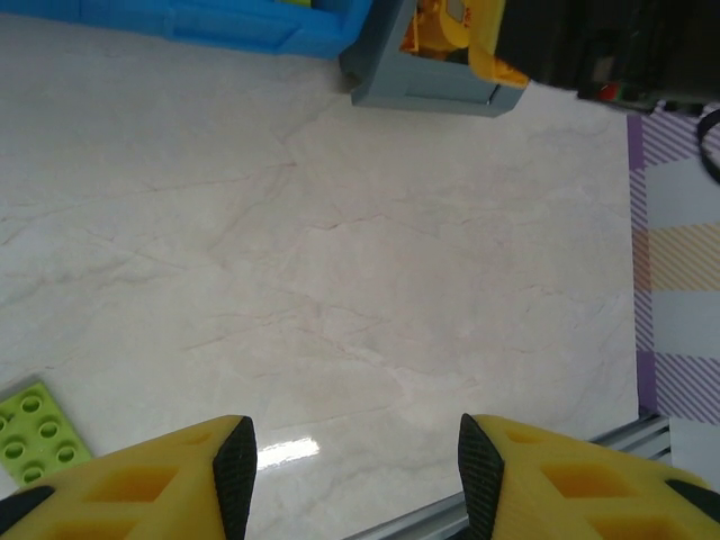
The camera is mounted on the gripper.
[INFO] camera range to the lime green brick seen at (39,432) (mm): 223
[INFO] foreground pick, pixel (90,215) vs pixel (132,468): pixel (132,468)
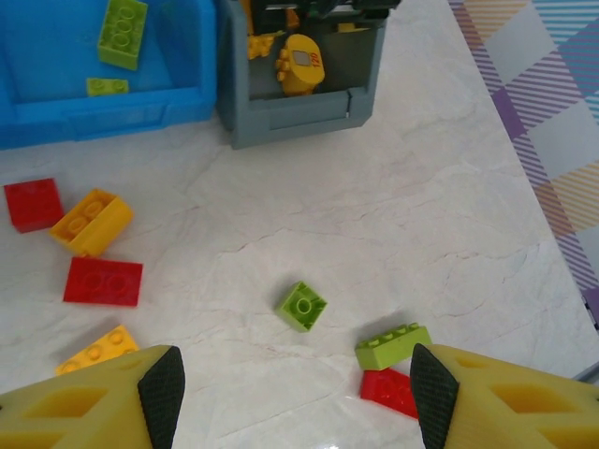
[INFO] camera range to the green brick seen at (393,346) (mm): 322
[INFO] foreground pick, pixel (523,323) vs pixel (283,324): pixel (283,324)
